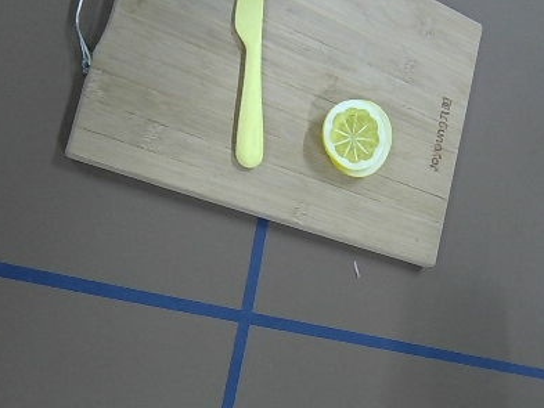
[INFO] Distance (the surface at column 327, row 123, the surface at column 284, row 244): 10 centimetres
[INFO] Distance (the surface at column 449, row 50, the surface at column 234, row 379): 36 centimetres
[INFO] Distance (the surface at column 82, row 194, the surface at column 400, row 50): 30 centimetres
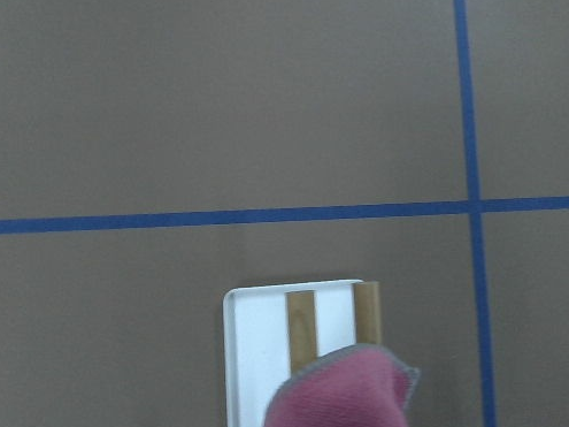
[INFO] Distance (the surface at column 251, row 60, the surface at column 29, row 107): 17 centimetres
[INFO] Distance (the surface at column 38, row 368, the surface at column 50, row 25): 25 centimetres
[INFO] Distance (the surface at column 273, row 284, the surface at column 487, row 246): 17 centimetres
